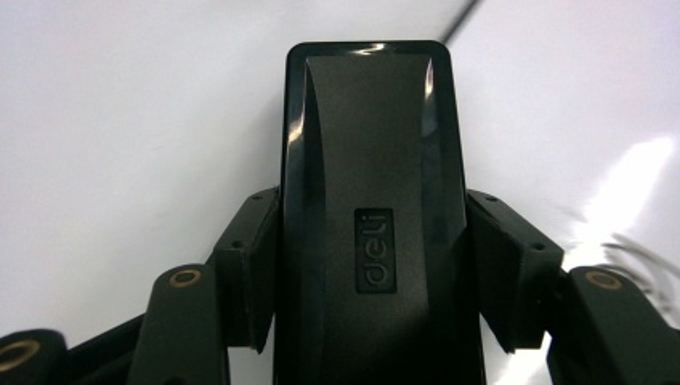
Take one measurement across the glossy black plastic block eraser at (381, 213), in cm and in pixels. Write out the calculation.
Physical span ≈ 4.2 cm
Endpoints: (281, 213), (464, 213)
Apparent span = 464 - 281 = 183 px
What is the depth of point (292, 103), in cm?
8.8
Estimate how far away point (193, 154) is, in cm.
13.7
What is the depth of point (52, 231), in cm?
13.4
